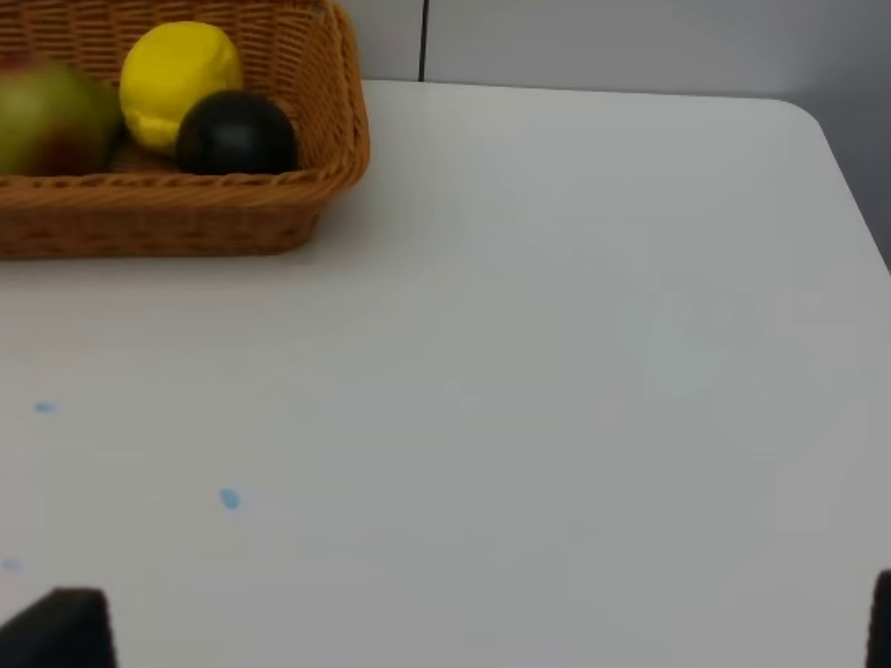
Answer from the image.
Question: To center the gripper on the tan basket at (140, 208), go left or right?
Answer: left

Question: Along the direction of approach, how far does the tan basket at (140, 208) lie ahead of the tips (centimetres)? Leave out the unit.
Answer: 37.5

